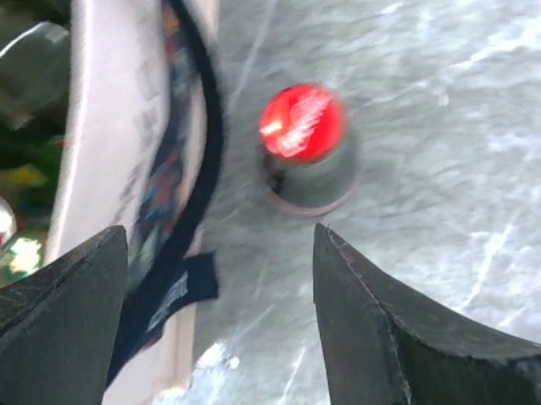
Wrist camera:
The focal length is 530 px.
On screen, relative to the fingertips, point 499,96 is higher.
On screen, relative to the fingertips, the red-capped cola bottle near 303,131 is higher.
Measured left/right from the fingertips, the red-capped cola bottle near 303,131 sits 0.028 m to the right.
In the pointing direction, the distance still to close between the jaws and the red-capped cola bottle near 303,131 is 0.043 m.
